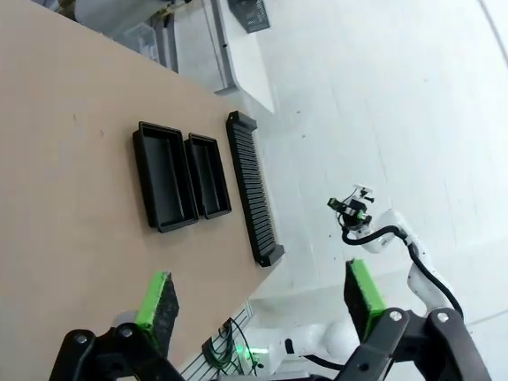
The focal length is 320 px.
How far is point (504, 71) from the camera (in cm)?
169.1
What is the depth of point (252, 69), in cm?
144.1
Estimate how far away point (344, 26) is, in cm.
205.2
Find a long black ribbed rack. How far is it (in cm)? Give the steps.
Pixel: (267, 252)
Endpoints: (237, 111), (271, 264)
Span in pixels = sqrt((271 - 237)^2 + (264 - 111)^2) = 157 px
Real span: about 46.1 cm
Depth = focal length * real span / span in pixels = 320 * 46.1 / 157 = 94.0 cm
